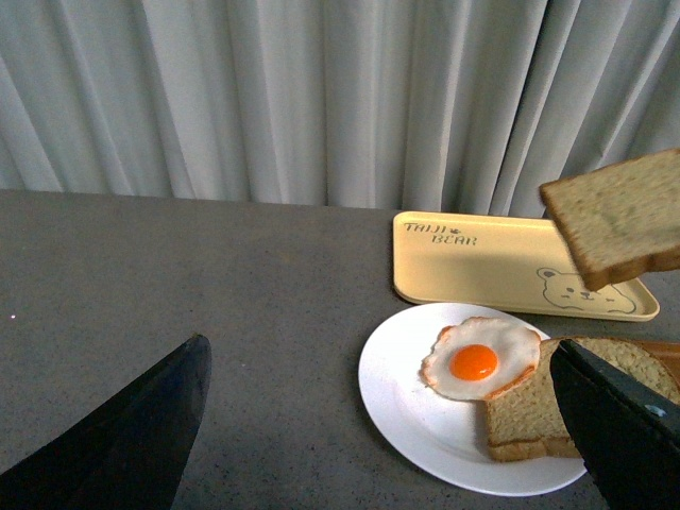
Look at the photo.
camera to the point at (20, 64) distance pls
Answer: 63.1 cm.
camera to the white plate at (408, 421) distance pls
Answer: 35.0 cm.
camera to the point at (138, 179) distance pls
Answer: 73.5 cm.
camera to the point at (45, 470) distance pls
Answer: 6.0 cm.
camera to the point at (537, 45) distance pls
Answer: 55.0 cm.
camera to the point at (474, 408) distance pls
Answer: 37.0 cm.
